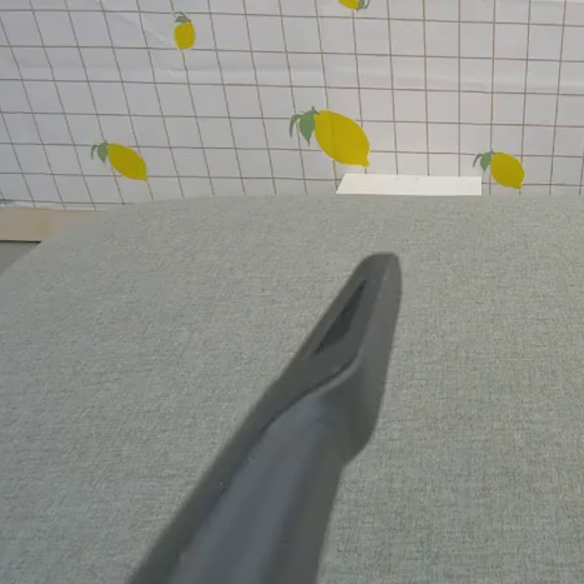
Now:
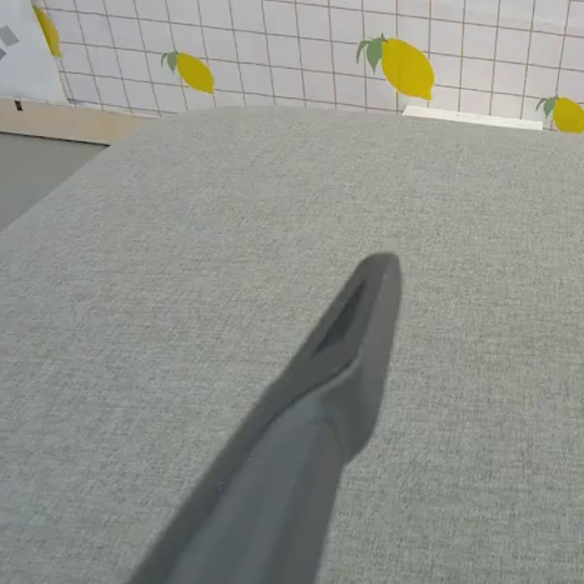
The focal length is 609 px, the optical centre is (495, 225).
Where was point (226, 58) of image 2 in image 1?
[158, 144]
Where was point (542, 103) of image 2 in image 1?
[478, 158]
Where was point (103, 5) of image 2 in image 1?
[27, 103]
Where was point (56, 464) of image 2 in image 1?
out of view
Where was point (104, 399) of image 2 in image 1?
out of view
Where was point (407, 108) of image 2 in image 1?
[345, 176]
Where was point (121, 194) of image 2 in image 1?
[27, 309]
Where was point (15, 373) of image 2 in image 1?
out of view
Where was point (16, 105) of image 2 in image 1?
out of view
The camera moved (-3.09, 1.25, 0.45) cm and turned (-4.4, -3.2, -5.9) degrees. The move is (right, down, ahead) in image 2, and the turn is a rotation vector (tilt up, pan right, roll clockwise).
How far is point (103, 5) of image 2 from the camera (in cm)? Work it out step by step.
Same point in image 1: (27, 103)
Lens distortion: too large to triangulate
Estimated depth ≈ 91.2 cm
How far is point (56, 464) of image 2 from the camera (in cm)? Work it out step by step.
Same point in image 1: out of view, so can't triangulate
Estimated depth ≈ 19.8 cm
